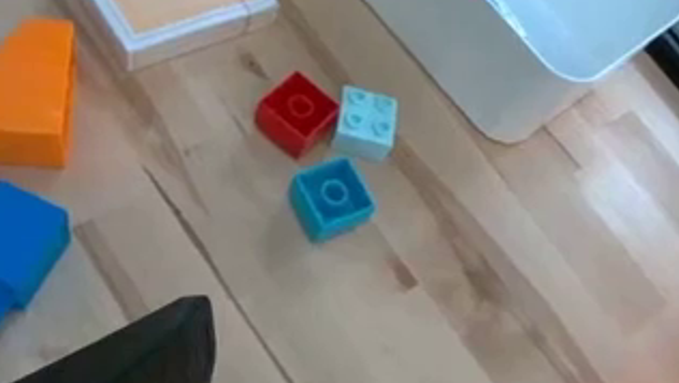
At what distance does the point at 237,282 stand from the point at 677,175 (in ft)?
1.003

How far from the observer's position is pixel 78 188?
34.7 centimetres

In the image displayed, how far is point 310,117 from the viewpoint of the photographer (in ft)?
1.256

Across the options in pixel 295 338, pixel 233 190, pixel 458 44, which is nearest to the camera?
pixel 295 338

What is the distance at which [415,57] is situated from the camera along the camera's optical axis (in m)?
0.436

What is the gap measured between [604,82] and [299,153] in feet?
0.778

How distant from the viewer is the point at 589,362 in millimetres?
374

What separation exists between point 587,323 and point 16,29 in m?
0.343

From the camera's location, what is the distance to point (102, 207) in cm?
34.6

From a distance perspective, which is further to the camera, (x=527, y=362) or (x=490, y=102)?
(x=490, y=102)

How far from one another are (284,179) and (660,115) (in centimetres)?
27.9

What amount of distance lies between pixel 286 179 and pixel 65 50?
12.1 cm

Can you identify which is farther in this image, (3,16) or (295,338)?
(3,16)

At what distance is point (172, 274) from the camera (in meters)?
0.339

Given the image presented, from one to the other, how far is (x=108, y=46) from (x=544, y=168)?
26.0cm

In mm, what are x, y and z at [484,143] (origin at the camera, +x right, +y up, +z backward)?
(89, 29, -423)

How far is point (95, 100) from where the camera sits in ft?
1.215

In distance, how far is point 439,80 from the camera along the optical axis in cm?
43.1

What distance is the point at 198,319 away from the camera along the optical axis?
0.102 metres

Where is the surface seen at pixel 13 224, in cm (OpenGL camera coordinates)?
(-13.1, -1.4, -30.0)

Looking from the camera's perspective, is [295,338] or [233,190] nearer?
[295,338]

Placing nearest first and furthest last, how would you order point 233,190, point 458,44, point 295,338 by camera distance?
point 295,338 → point 233,190 → point 458,44

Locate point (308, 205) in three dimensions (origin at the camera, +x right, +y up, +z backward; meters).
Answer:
(-0.014, -0.007, -0.351)
